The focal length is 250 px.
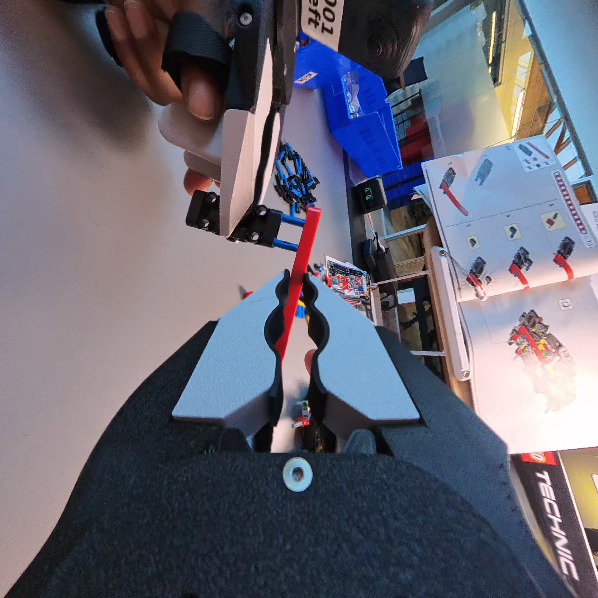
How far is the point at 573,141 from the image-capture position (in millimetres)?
2996

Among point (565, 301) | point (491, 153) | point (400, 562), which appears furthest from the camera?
point (491, 153)

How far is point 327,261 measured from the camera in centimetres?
42.2

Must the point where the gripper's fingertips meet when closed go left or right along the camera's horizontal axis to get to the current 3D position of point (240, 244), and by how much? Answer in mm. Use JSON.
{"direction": "left", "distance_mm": 59}

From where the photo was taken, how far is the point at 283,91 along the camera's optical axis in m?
0.172

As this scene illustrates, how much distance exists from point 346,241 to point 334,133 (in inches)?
9.79

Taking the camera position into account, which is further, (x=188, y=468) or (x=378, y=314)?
(x=378, y=314)

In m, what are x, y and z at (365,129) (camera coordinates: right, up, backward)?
(0.145, 0.368, -0.545)

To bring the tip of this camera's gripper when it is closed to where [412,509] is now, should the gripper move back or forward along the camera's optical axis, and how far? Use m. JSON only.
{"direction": "back", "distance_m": 0.108}

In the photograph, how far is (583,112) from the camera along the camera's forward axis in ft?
9.513

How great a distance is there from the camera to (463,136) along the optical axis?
13.397 ft

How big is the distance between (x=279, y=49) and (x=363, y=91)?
707 millimetres

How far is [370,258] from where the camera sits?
0.589 m

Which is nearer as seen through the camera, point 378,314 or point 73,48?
point 73,48

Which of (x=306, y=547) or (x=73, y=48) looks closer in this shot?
(x=306, y=547)

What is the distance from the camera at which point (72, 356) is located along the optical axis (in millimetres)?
132

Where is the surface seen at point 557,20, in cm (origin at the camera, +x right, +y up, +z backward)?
(327.0, 352.7, -318.0)

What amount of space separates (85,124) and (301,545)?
23.0cm

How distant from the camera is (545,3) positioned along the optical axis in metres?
3.288

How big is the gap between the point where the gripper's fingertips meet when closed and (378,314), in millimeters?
518

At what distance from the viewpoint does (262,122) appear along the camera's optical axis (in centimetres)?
14.3

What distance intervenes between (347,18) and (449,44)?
21.110 feet

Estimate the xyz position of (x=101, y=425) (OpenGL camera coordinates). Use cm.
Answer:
(-10.8, -6.9, -13.7)

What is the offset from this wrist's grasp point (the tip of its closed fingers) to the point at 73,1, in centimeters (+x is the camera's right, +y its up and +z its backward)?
(-14.4, 17.4, -0.7)

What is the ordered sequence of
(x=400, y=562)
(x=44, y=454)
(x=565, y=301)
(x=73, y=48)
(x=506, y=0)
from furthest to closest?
(x=506, y=0), (x=565, y=301), (x=73, y=48), (x=44, y=454), (x=400, y=562)

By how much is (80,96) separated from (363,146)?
1.936 ft
